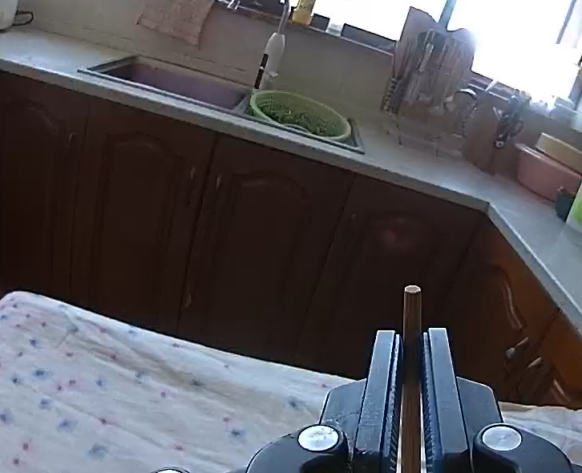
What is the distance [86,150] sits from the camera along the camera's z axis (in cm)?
120.3

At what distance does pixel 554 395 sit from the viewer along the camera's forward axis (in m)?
0.744

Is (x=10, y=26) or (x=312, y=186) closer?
(x=312, y=186)

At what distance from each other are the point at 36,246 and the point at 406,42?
50.31 inches

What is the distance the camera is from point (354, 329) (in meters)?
1.381

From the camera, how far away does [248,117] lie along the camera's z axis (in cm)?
124.5

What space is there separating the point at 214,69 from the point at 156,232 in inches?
25.34

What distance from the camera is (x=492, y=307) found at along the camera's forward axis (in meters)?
1.053

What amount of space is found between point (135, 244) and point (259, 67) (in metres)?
0.719

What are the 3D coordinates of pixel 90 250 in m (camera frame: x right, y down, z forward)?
(-0.570, 0.042, 1.320)

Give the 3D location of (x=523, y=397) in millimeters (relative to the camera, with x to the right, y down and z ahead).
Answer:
(430, 315, 834)

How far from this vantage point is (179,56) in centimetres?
159.8

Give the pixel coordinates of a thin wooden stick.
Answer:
(411, 461)

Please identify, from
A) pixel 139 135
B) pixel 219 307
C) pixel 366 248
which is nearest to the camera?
pixel 139 135

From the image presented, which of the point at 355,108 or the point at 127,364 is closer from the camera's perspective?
the point at 127,364

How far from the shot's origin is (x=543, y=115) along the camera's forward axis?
1630 mm

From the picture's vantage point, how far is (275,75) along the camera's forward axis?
5.186ft

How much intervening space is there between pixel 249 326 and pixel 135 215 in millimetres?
442
